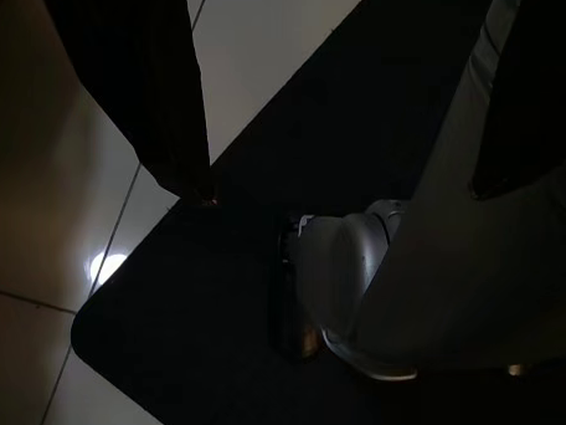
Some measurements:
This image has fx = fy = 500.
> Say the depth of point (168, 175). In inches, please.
about 3.9 in
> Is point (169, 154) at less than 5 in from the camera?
yes
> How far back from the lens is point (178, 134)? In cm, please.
about 8.9 cm
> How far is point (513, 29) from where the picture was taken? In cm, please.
about 8.0 cm
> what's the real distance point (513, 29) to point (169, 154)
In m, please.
about 0.060 m
